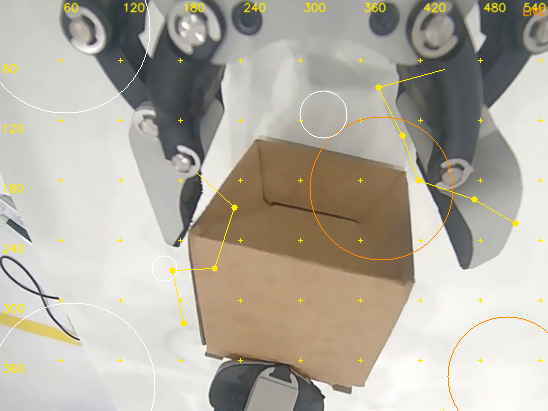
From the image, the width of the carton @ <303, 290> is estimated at 8 cm.
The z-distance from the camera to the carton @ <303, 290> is 12 cm.
